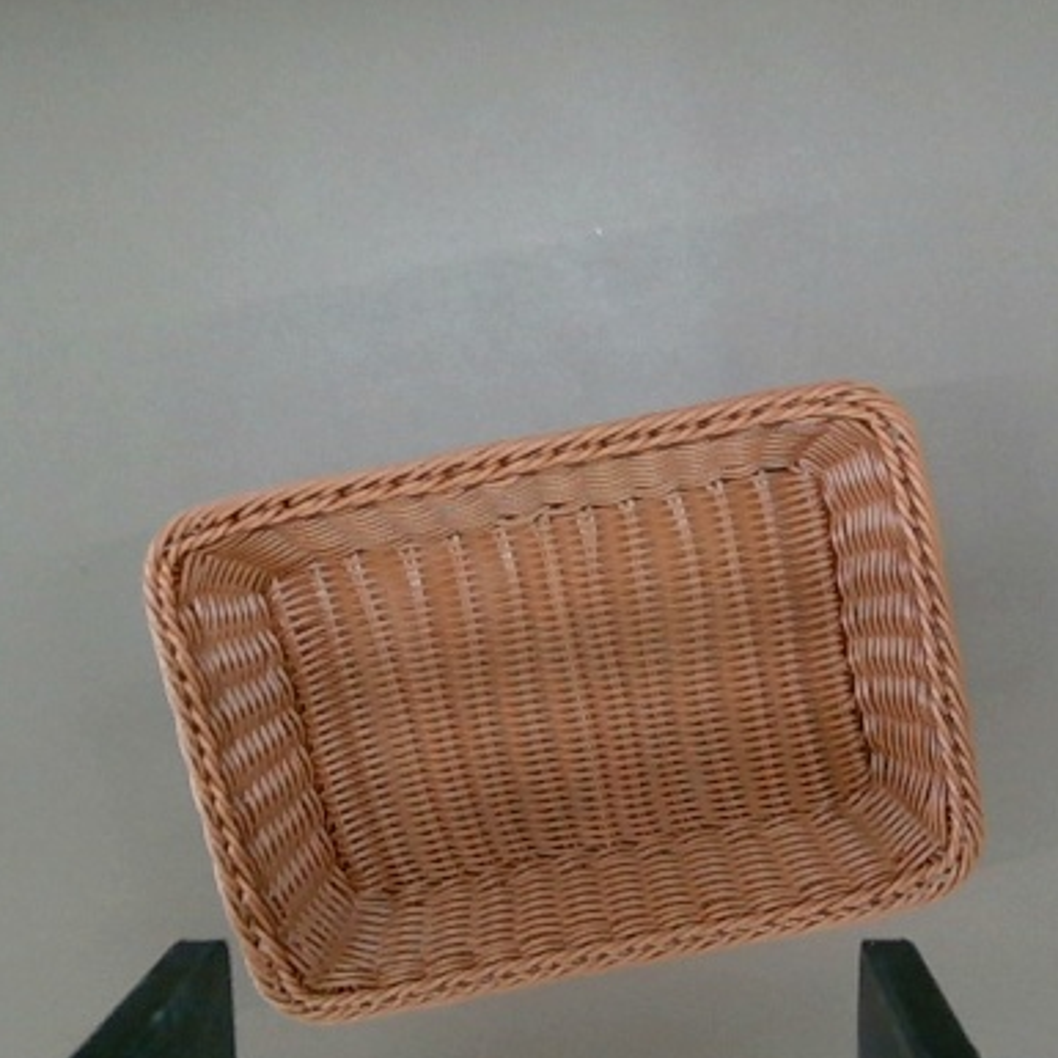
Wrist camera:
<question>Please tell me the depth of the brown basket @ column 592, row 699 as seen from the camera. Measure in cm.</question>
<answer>49.9 cm</answer>
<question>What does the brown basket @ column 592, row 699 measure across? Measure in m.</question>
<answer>0.227 m</answer>
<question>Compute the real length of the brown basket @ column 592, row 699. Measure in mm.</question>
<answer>321 mm</answer>
